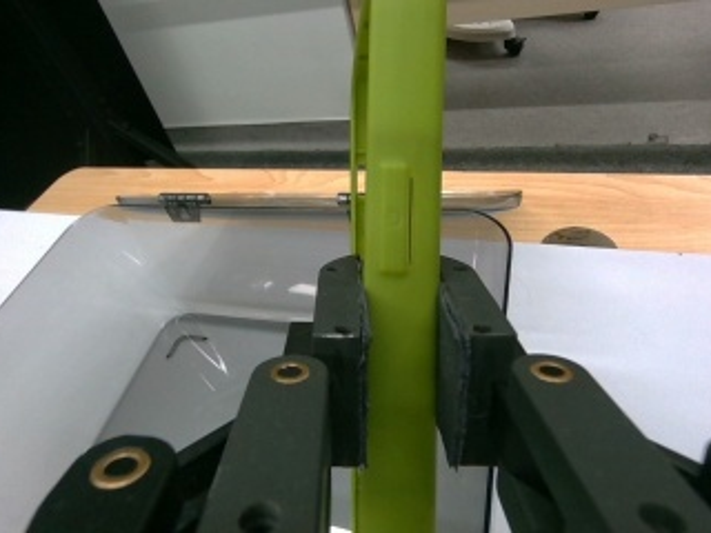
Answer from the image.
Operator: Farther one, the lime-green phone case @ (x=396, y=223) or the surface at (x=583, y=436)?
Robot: The lime-green phone case @ (x=396, y=223).
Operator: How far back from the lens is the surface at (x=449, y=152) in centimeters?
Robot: About 143 cm.
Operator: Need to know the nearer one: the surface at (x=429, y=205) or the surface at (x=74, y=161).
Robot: The surface at (x=429, y=205).
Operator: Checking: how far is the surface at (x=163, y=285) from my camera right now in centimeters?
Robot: About 32 cm.
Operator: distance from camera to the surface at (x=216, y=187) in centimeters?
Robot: About 46 cm.
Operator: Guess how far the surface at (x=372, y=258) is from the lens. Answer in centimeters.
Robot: About 9 cm.
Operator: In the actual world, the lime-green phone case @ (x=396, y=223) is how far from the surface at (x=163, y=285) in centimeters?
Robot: About 27 cm.
